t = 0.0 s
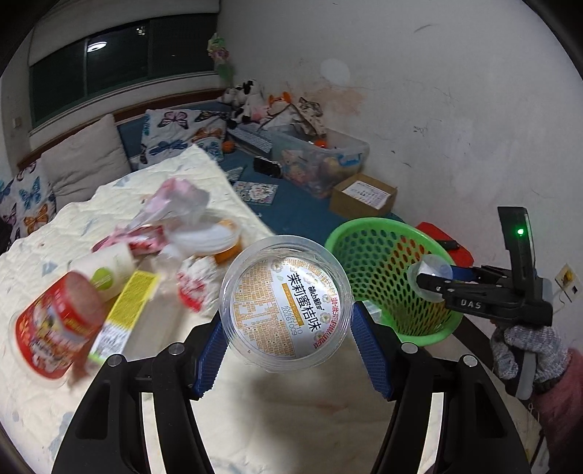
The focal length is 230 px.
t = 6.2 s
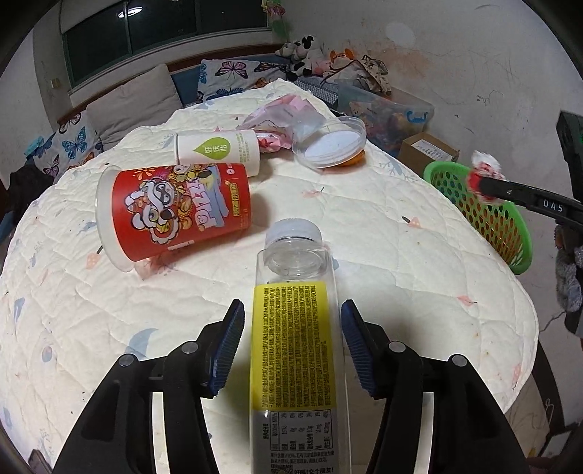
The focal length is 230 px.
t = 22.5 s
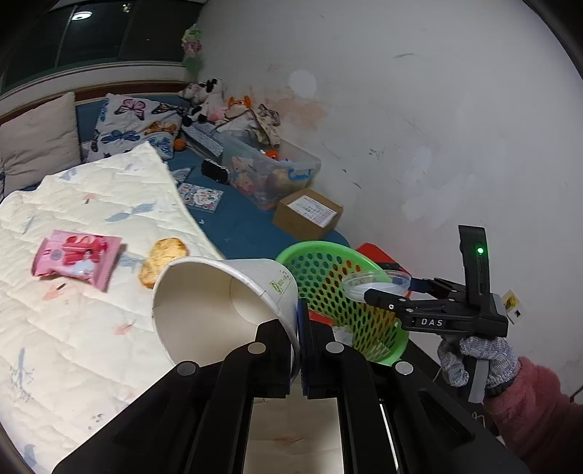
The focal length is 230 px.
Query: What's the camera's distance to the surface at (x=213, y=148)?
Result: 114.4cm
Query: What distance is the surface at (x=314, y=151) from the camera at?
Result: 104.1cm
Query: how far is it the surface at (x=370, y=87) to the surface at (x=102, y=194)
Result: 99.9cm
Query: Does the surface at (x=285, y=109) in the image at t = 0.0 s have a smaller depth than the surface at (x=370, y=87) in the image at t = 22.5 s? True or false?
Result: false
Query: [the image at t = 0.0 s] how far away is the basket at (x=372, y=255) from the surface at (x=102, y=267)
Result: 48.0cm
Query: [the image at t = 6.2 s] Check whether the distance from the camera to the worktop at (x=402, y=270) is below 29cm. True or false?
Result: true
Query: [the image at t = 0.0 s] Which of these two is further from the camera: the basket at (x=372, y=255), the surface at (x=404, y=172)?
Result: the surface at (x=404, y=172)
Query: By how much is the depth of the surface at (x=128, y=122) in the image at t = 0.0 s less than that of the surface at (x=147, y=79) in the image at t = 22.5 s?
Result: 28.5cm
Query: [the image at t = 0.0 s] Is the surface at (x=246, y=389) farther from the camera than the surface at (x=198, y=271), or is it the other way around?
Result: the surface at (x=198, y=271)
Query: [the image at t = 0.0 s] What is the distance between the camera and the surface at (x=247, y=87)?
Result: 128.9cm
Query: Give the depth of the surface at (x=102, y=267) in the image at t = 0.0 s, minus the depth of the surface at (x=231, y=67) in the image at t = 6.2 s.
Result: -93.6cm
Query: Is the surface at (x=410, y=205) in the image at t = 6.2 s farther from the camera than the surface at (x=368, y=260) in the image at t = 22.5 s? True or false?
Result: false
